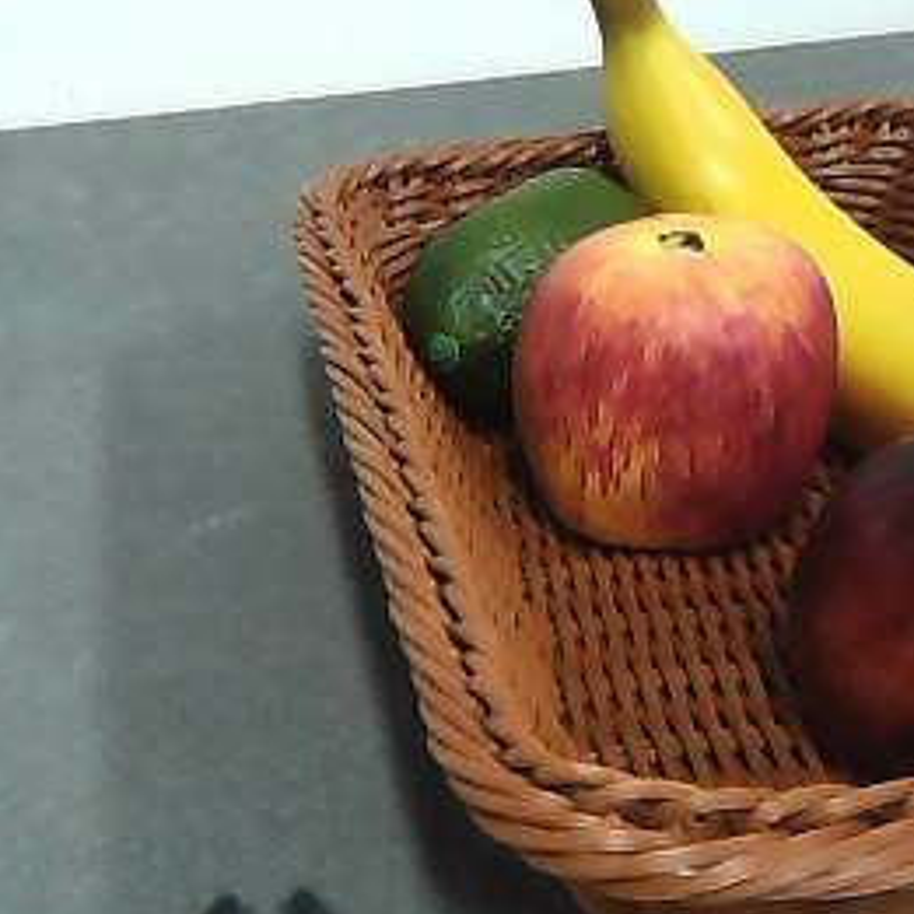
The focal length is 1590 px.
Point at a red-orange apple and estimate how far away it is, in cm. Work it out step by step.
Pixel: (681, 344)
Endpoints: (674, 215), (674, 548)
Size in the image = 548 - 215 = 333 px
Real size ≈ 7.2 cm
Distance from the camera = focal length × real size / size in the image = 1590 × 7.2 / 333 = 34.4 cm
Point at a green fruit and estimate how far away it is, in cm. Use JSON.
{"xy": [478, 267], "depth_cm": 38.9}
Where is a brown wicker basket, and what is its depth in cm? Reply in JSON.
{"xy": [618, 733], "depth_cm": 30.9}
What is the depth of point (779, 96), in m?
0.665
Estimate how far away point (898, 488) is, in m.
0.272
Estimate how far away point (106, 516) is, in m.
0.415
